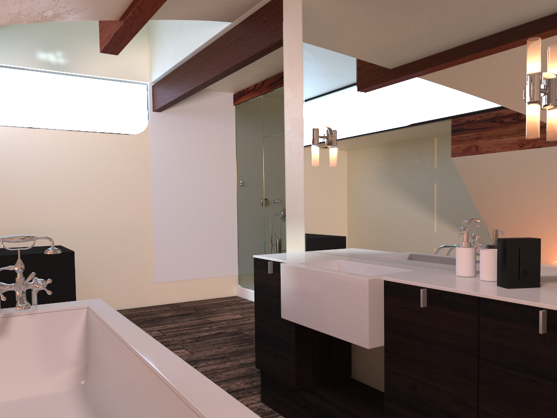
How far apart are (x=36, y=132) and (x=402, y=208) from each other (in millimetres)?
4048

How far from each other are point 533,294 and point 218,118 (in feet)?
16.0

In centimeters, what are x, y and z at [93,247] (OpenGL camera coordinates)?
(-196, -21, -513)

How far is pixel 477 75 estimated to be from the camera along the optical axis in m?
1.89

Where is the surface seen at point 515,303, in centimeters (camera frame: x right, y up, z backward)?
(69, -22, -139)

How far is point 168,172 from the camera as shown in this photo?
5528mm

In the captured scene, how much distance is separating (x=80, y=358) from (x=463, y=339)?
173 cm

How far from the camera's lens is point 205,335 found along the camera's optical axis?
166 inches

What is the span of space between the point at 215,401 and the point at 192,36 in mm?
3906

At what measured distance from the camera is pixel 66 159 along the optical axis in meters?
4.96

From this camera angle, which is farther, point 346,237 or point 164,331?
point 164,331

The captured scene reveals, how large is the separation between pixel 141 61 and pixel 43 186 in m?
1.74

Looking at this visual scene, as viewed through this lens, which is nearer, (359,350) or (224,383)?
(359,350)

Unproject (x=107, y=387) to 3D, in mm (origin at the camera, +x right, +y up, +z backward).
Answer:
(-696, -646, -1960)

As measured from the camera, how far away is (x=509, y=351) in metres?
1.42

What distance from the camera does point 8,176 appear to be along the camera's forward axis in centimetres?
469

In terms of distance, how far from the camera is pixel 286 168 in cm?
308

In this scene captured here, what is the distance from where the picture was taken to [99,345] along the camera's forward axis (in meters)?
2.12

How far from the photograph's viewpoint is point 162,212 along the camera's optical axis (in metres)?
5.51

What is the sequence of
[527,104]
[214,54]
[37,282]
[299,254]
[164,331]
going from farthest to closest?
[164,331] → [214,54] → [299,254] → [37,282] → [527,104]

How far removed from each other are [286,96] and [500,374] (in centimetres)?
216

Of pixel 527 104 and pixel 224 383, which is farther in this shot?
pixel 224 383

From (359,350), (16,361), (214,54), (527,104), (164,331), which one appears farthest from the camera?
(164,331)
